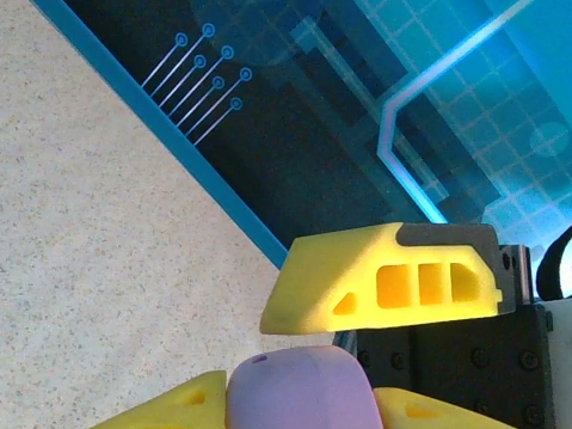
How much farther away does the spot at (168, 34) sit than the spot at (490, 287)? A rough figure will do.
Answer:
52 cm
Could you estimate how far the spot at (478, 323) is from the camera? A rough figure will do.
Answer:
15 cm
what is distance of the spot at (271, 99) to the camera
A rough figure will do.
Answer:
64 cm
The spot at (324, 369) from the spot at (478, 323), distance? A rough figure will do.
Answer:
9 cm
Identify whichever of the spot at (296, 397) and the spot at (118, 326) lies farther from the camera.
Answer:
The spot at (118, 326)
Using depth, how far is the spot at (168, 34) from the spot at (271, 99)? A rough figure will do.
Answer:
16 cm
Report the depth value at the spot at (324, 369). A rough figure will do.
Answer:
8 cm
